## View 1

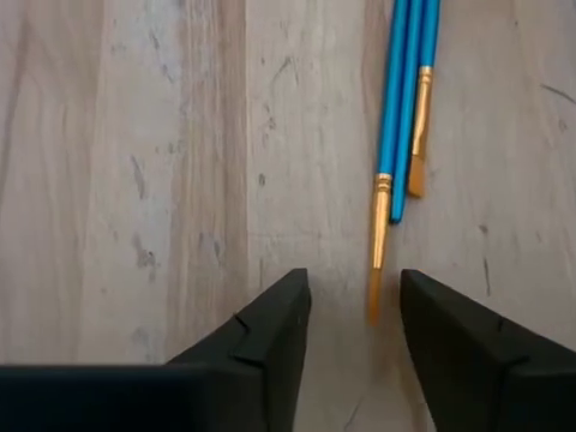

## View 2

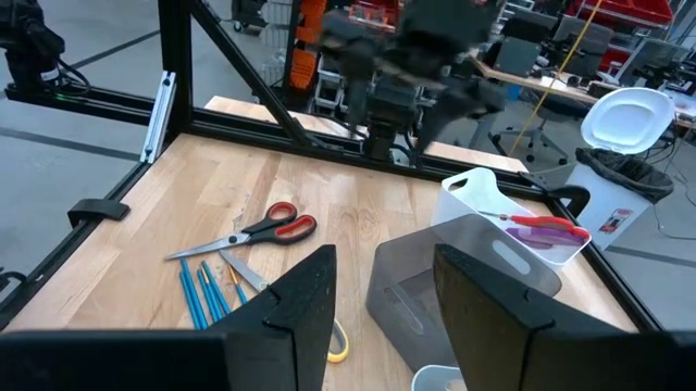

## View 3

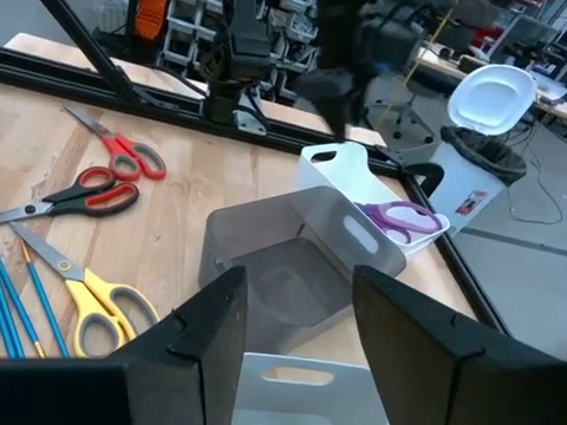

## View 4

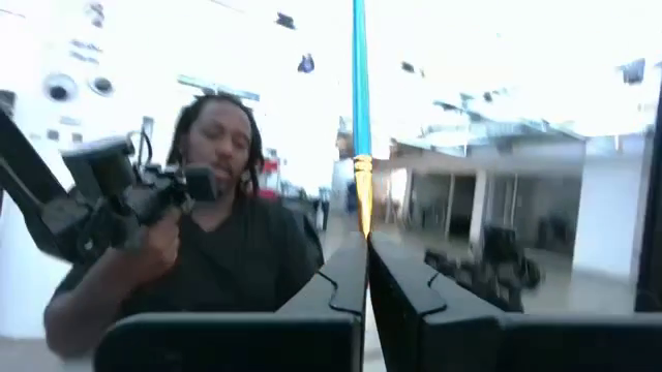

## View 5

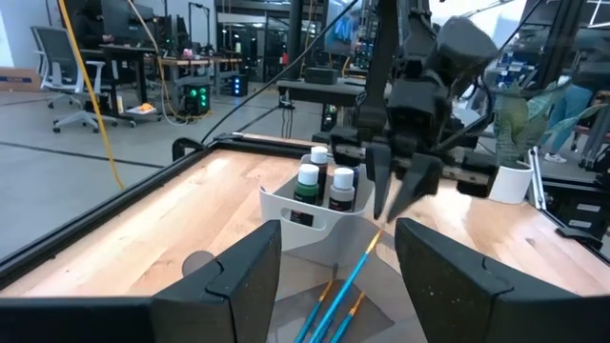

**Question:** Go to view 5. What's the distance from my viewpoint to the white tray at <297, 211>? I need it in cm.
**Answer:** Around 37.3 centimetres.

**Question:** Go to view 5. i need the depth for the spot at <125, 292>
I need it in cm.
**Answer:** I'd say 31.9 centimetres.

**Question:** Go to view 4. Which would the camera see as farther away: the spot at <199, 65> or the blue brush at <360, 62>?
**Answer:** The spot at <199, 65> is further away.

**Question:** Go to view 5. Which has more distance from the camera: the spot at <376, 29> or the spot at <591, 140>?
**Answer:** the spot at <591, 140>

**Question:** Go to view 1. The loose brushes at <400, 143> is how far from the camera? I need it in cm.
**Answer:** Approximately 10.4 centimetres.

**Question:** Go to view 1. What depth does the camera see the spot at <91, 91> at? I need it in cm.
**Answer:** The depth is 10.9 centimetres.

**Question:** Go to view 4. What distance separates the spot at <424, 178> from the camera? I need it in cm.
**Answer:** That's 486.2 centimetres.

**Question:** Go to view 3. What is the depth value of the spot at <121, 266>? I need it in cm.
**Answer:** The depth is 37.9 centimetres.

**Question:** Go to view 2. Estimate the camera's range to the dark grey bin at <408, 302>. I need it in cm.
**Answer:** It's roughly 35.5 centimetres from the lens.

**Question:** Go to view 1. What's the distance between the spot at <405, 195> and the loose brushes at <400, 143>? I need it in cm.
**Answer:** About 1.4 centimetres apart.

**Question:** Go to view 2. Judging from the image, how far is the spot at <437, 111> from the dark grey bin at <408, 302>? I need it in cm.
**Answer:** Somewhere around 19.2 centimetres.

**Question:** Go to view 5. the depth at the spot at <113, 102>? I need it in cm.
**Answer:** It's 359.4 centimetres away.

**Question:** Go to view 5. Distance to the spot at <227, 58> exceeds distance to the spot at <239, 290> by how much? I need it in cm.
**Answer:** About 477.7 centimetres further away.

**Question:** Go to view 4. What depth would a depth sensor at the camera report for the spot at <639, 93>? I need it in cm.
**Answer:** Approximately 367.4 centimetres.

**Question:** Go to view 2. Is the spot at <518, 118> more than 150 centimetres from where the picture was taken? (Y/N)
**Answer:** Y

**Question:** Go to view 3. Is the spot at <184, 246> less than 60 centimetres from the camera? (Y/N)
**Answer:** Y

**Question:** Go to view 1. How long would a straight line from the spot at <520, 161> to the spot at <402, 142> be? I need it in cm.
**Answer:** Best guess: 3.4 centimetres.

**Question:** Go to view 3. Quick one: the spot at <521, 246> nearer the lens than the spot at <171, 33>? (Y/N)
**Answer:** N

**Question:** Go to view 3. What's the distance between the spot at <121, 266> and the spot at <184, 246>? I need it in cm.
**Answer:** About 7.5 centimetres apart.

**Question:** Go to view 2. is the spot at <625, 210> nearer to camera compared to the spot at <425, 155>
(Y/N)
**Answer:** N

